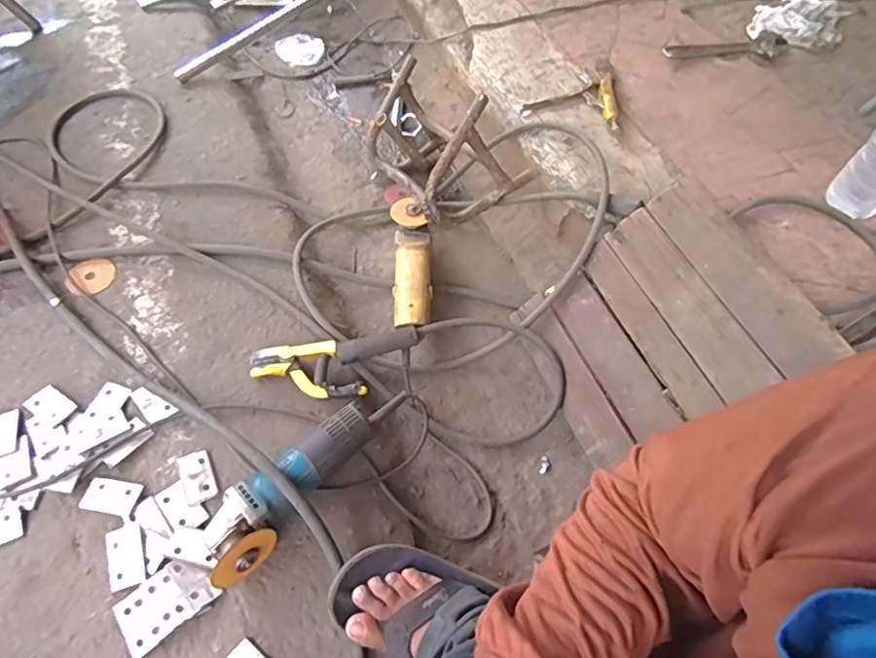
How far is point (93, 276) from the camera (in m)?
0.907
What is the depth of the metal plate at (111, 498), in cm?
71.3
